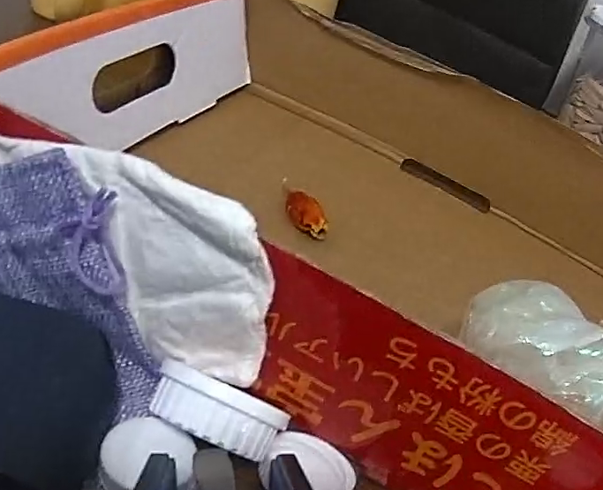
real distance the purple pouch at x=10, y=244 to the white jar at x=222, y=416	3in
depth at the purple pouch at x=10, y=244	8in
the red box at x=442, y=385 camera depth	7in
line length the red box at x=442, y=385 to the small orange wrapped sweet at x=305, y=213	6in
the white cloth bag at x=195, y=270 distance to camera	7in
farther object (the small orange wrapped sweet at x=305, y=213 | the white jar at x=222, y=416)	The small orange wrapped sweet
further back: point x=440, y=403 or point x=461, y=43	Point x=461, y=43
point x=434, y=318 depth value	11in
